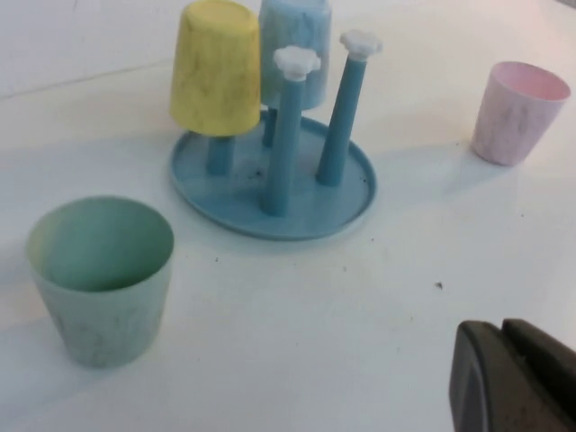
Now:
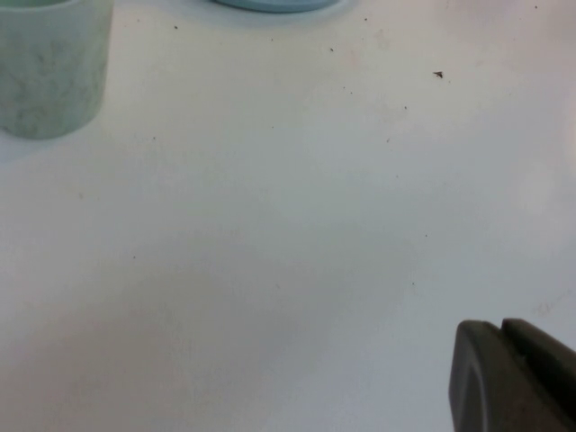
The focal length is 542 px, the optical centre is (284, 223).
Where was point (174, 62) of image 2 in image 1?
[215, 289]
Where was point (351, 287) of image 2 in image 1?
out of view
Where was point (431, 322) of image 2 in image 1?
out of view
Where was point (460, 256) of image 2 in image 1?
out of view
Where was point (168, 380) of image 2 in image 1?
out of view
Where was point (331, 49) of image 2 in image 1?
[345, 268]
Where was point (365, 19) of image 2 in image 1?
[372, 238]
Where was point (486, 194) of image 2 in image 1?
hidden
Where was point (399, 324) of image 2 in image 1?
out of view
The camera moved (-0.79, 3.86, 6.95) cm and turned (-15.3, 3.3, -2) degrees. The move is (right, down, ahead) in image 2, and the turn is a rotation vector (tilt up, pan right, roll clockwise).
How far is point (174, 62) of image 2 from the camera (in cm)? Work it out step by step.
In image 1: (215, 289)
Lens distortion: small
With the camera's turn undone = (215, 289) rotated by (15.3, -3.3, 2) degrees = (183, 140)
Parallax in y = 140 − 62 = 78 px
Pixels from centre = 140 − 223 = -83 px
Depth = (focal length × move down − pixels from centre × move ahead) ÷ parallax = (542 × 3.86 − (-83) × 6.95) ÷ 78 = (2092.12 − (-576.85)) ÷ 78 = 2668.97 ÷ 78 = 34.2 cm
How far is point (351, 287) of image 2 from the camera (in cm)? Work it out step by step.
In image 1: out of view, so can't triangulate
Depth ≈ 27.3 cm
